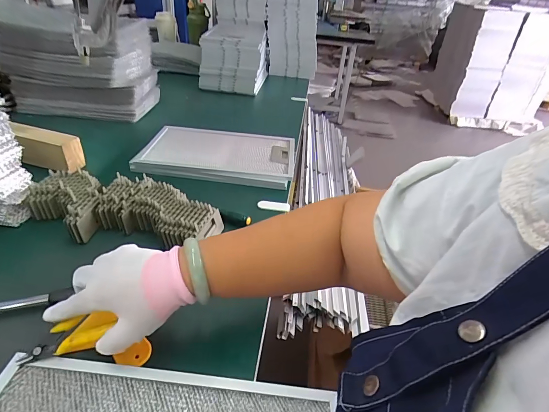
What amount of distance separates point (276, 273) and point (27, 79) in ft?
3.102

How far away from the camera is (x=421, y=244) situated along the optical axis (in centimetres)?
26.1

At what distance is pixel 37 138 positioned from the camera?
0.670m

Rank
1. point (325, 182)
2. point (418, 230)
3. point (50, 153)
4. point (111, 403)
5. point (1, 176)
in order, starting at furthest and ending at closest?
point (325, 182), point (50, 153), point (1, 176), point (111, 403), point (418, 230)

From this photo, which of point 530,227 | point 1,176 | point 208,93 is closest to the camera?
point 530,227

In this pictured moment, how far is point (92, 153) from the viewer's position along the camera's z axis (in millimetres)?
991

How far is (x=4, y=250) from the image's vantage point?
50.2 centimetres

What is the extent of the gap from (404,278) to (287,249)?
12.2cm

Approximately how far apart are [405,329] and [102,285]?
28.7 cm

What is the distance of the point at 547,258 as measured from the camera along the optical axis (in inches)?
7.11

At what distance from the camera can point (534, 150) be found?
0.206 metres

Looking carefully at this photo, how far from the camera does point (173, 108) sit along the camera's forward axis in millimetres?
1259

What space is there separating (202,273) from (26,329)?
260mm

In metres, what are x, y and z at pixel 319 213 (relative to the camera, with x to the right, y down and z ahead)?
(0.048, 0.008, 0.358)

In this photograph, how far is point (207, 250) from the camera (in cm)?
34.6

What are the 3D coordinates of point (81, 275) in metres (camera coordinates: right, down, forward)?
(-0.208, 0.075, 0.361)

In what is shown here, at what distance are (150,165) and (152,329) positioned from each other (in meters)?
0.428

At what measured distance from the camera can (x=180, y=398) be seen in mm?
339

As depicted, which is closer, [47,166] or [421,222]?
[421,222]

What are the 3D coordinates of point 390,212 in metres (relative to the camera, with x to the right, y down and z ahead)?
(0.099, 0.005, 0.287)

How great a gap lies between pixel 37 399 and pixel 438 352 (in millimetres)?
353

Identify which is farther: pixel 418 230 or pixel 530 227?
pixel 418 230

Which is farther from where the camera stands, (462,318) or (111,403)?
(111,403)
